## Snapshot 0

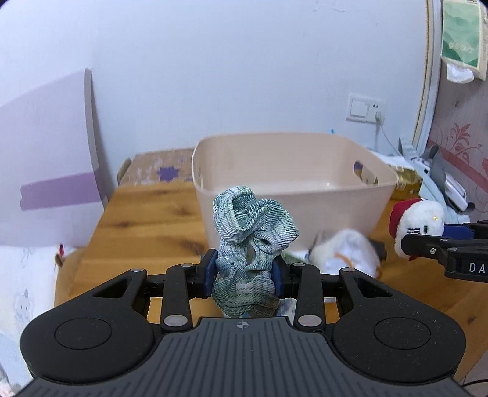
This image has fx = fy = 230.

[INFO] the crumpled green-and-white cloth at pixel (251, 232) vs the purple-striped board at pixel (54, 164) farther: purple-striped board
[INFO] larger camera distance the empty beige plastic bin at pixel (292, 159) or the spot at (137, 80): spot at (137, 80)
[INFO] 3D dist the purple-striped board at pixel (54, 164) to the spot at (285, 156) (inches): 25.2
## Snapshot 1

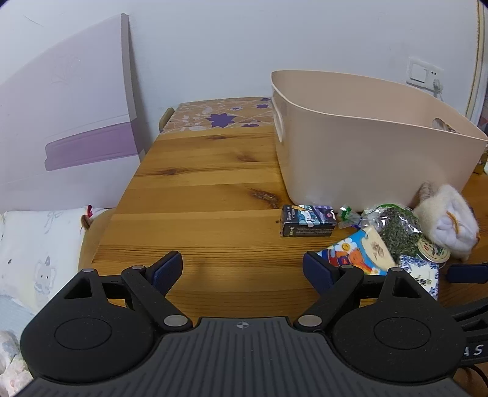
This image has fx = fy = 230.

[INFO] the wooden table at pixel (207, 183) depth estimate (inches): 11.6
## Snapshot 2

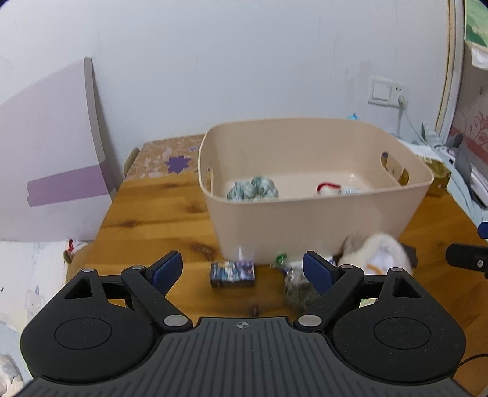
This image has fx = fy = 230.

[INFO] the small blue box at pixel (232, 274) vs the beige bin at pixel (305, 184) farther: beige bin
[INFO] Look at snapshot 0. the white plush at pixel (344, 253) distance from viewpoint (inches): 10.1
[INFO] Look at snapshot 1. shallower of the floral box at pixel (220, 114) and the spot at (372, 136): spot at (372, 136)
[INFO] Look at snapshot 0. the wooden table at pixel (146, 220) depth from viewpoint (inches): 15.1
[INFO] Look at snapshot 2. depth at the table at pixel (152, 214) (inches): 14.4
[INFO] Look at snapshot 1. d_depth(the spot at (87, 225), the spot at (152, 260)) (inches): 10.7
